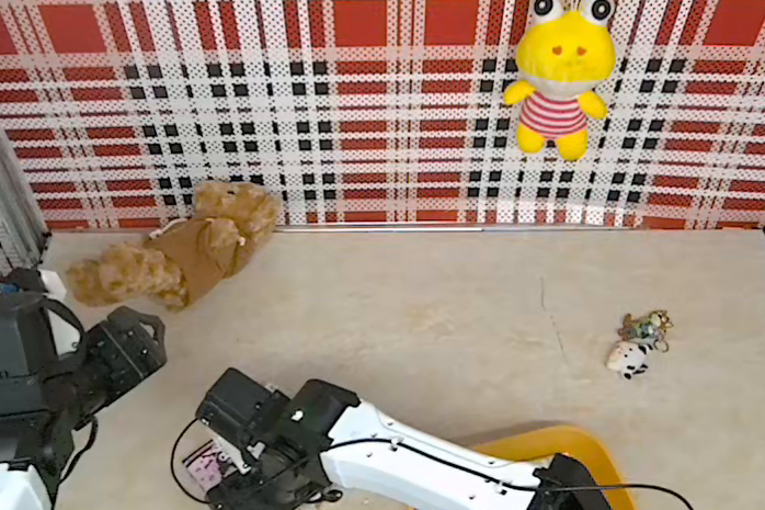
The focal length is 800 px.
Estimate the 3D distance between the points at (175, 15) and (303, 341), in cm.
44.8
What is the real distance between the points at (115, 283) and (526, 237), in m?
0.631
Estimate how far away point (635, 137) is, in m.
1.166
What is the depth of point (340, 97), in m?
1.108
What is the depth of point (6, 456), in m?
0.552
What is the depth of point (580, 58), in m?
0.936
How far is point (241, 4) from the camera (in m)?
0.992
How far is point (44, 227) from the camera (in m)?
1.280
